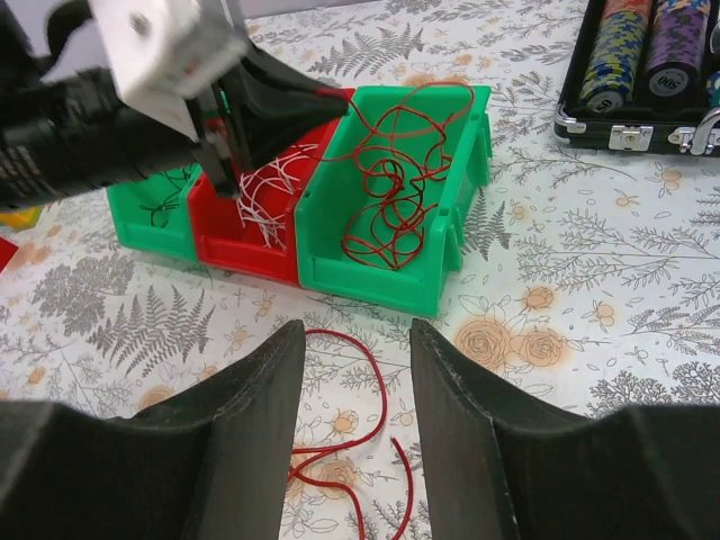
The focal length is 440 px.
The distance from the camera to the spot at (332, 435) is 0.329 m.
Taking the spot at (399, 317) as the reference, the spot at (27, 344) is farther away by 0.133 m.
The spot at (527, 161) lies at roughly 0.395 m from the camera.
